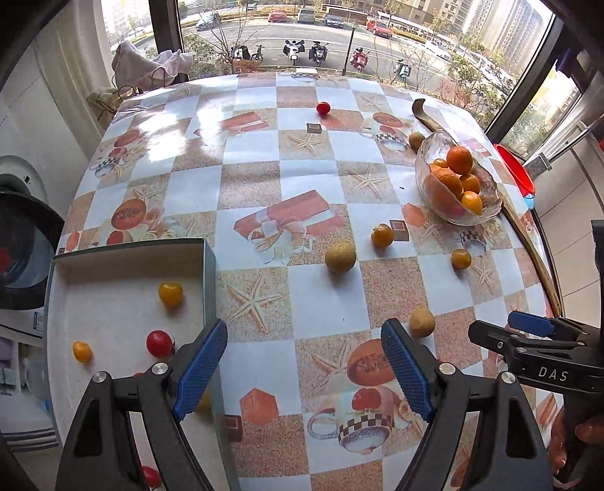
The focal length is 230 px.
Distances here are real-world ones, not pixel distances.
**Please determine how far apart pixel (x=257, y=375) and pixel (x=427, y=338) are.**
6.1 in.

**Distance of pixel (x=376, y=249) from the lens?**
8.6 in.

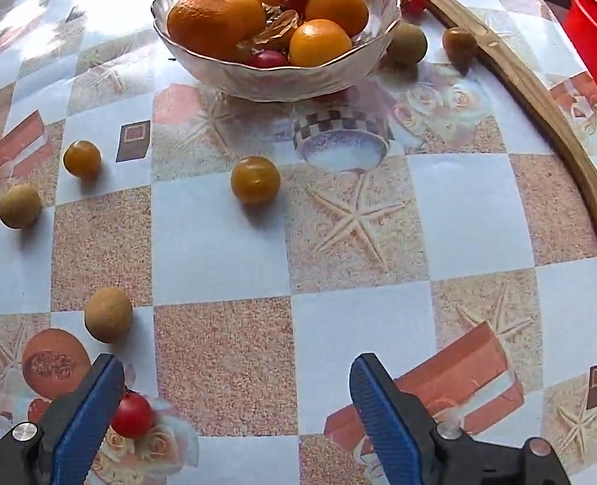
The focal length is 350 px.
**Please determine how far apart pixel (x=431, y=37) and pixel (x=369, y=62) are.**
3.4 in.

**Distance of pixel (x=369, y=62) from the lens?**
5.9 in.

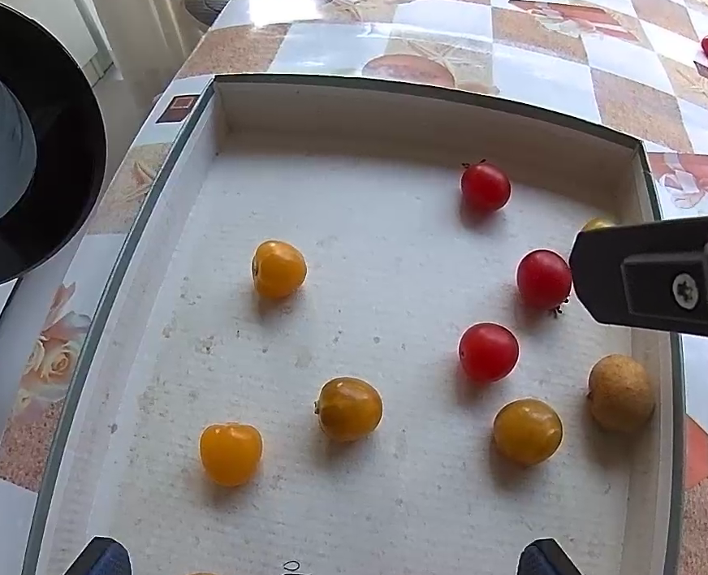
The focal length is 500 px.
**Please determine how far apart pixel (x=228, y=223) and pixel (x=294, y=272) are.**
2.1 in.

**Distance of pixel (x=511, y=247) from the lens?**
8.3 in.

